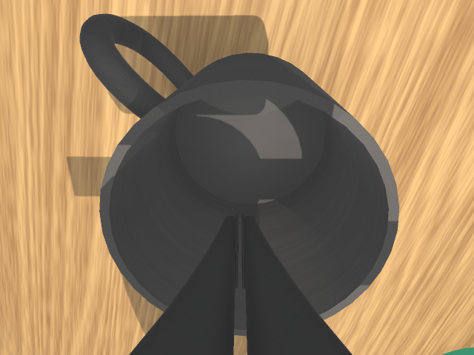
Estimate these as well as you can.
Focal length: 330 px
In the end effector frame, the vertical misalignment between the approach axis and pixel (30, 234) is 5.9 cm down.
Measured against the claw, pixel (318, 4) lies right.
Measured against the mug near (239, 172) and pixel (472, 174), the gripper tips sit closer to the mug near (239, 172).
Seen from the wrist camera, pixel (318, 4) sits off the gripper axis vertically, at 7.9 cm up.
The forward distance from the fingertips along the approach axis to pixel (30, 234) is 10.7 cm.
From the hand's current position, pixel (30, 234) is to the left.
